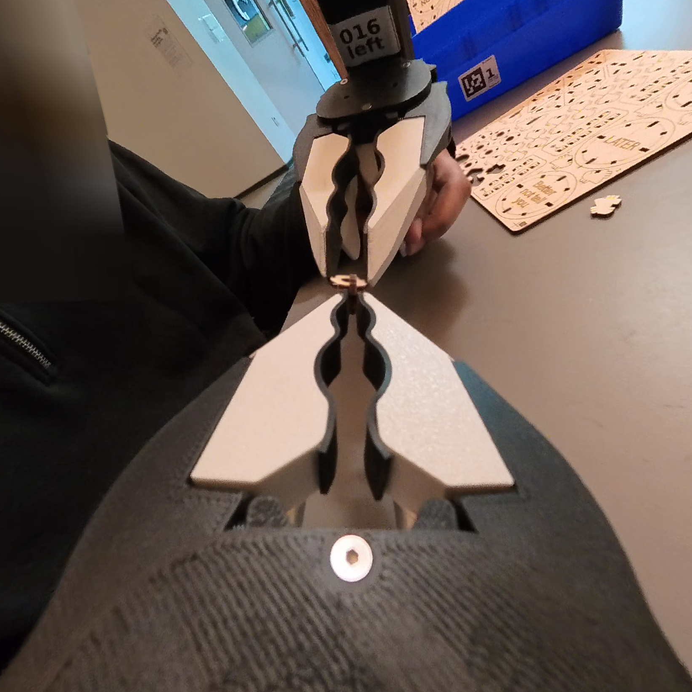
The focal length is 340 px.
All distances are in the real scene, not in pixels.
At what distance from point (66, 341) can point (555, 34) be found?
529 millimetres

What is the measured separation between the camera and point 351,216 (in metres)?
0.212

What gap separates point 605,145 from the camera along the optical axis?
229 mm

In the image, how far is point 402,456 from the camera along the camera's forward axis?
7.0 cm

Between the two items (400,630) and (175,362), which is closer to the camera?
(400,630)

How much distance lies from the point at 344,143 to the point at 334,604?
20.5cm

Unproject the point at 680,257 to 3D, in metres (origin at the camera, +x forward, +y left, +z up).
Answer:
(0.159, -0.163, 0.044)

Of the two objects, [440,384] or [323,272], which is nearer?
[440,384]

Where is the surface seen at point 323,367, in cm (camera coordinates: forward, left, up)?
(9.7, 0.6, -0.6)

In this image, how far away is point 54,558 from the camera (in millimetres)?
208

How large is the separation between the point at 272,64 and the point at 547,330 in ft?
16.862

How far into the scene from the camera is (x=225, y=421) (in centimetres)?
7.8

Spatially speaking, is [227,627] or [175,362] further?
[175,362]

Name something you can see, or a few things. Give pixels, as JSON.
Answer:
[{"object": "thin flat wooden strip", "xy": [350, 299]}]

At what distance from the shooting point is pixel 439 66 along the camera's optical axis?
35.6cm

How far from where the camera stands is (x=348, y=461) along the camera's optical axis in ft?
0.659

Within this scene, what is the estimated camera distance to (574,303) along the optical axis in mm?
177
